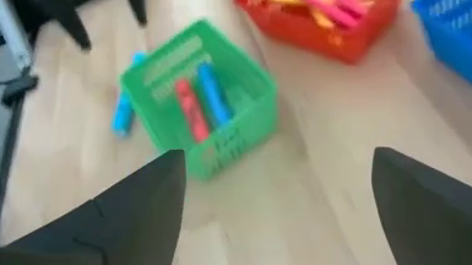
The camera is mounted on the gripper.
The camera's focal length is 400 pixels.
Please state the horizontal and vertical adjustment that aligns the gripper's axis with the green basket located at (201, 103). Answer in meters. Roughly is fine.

0.06 metres to the left and 0.10 metres down

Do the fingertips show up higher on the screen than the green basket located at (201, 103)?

no

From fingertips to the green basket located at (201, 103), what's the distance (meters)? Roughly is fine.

0.32 metres

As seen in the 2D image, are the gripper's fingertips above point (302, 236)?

yes

